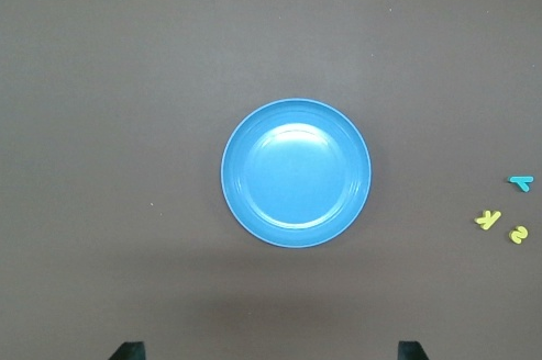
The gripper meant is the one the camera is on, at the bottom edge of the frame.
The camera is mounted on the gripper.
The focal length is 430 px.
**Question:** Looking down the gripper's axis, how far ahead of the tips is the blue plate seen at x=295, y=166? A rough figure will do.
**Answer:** 42 centimetres

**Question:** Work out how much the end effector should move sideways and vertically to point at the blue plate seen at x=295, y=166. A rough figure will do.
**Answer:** right 0 centimetres, then up 6 centimetres

